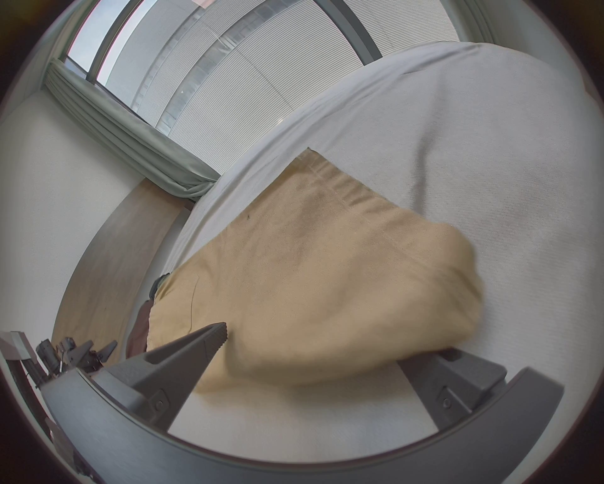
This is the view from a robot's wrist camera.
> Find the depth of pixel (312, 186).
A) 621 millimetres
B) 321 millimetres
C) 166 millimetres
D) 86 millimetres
C)
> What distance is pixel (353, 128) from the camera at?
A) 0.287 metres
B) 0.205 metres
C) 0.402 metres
B)
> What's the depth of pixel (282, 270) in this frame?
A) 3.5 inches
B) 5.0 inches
B)
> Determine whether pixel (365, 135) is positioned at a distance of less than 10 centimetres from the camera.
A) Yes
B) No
B)
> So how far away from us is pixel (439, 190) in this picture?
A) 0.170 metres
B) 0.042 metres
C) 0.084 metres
C)
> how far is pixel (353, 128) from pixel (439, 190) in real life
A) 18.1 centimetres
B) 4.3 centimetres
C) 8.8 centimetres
A)
